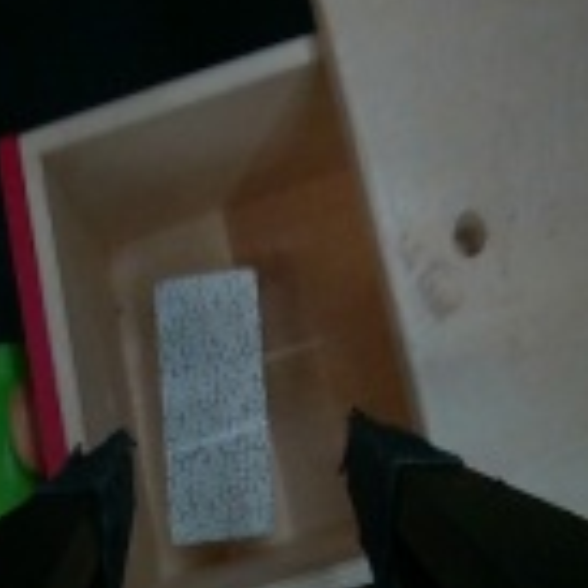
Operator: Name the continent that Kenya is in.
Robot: Africa
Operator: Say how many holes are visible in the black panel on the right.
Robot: The panel is pale wood; one hole.
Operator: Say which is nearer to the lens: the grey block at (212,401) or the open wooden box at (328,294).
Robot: grey block
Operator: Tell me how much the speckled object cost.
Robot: I can't tell its price from the photo.
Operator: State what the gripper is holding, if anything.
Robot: The gripper appears open and isn't holding anything.
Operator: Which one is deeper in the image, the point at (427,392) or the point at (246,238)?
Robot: point at (246,238)
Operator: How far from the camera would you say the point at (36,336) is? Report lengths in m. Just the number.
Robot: 0.186
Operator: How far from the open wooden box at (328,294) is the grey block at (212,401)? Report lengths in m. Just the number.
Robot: 0.069
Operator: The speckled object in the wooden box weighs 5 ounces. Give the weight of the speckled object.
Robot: 5 ounces
